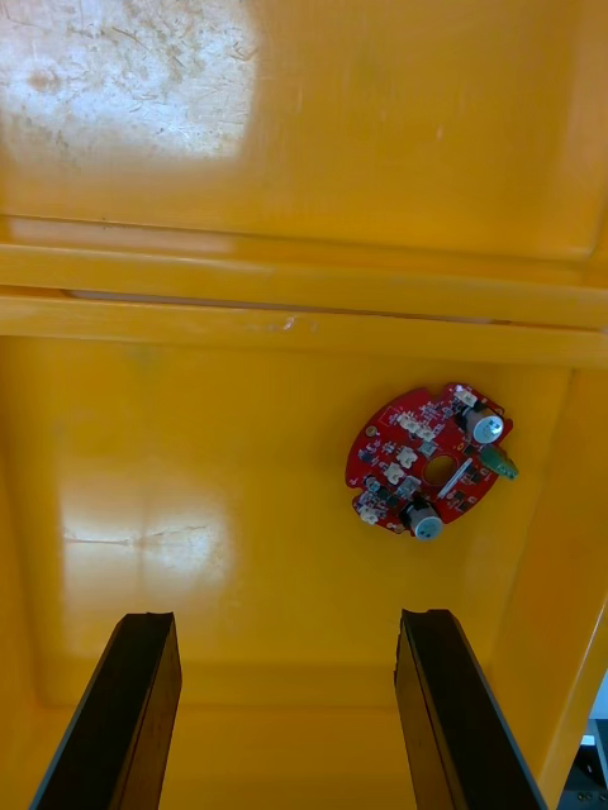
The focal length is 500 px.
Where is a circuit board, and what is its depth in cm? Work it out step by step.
Position in the image: (395, 460)
Opposite edges: (364, 520), (487, 397)
Span in pixels = sqrt((487 - 364)^2 + (520 - 397)^2) = 174 px
Real span: about 9.1 cm
Depth = focal length * real span / span in pixels = 500 * 9.1 / 174 = 26.1 cm
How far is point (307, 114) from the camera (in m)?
0.215
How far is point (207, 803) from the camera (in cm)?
29.2
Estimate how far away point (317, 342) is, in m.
0.185
